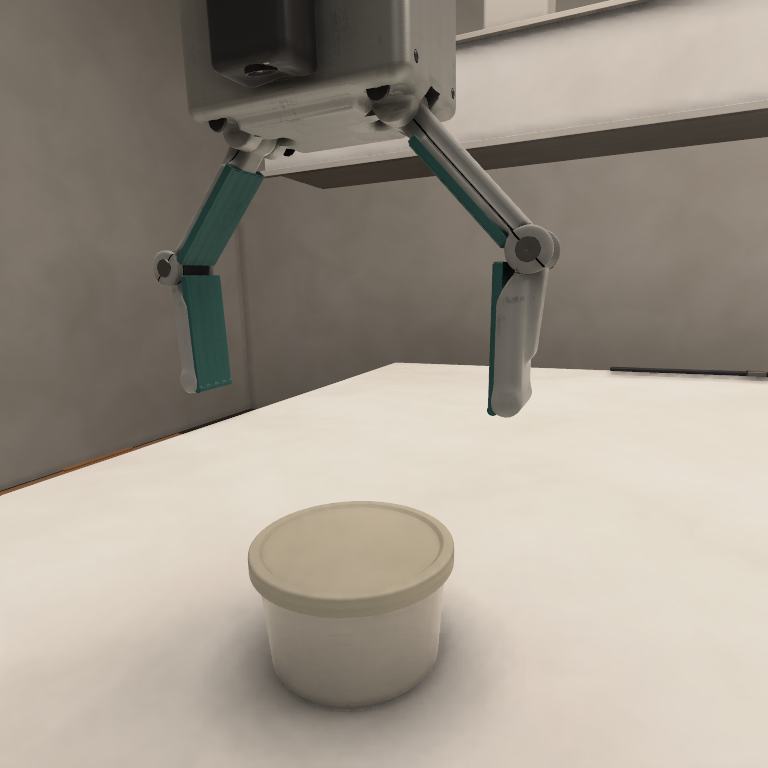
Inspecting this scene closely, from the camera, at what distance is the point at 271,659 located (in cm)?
26.3

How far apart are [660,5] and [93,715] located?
1721mm

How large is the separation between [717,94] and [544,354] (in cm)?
191.6

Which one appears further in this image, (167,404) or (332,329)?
(332,329)

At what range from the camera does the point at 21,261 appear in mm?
2501

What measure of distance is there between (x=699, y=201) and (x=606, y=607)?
2.990 m

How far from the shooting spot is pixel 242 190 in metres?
0.246

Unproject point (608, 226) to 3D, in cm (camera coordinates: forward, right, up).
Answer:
(286.5, 122.1, 85.6)

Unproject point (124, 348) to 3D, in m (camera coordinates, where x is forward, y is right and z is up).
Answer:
(3.042, -1.498, 0.205)

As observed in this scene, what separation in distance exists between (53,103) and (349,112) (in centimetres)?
317.2

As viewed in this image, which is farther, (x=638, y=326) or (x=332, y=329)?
(x=332, y=329)

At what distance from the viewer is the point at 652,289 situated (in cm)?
282.9

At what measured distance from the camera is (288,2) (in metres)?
0.168

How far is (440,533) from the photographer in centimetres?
26.6

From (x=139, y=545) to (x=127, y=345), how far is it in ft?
9.829

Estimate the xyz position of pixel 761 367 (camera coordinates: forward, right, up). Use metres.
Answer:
(2.686, 1.924, 0.084)

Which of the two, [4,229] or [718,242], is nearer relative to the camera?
[4,229]

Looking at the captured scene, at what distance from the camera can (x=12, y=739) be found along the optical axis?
219mm

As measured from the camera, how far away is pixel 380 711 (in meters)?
0.229

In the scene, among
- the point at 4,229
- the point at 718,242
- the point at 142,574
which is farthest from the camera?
the point at 718,242

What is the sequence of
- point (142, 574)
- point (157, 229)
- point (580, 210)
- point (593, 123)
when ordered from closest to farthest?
point (142, 574), point (593, 123), point (580, 210), point (157, 229)

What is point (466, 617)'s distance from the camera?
0.292 meters

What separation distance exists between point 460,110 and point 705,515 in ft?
4.728
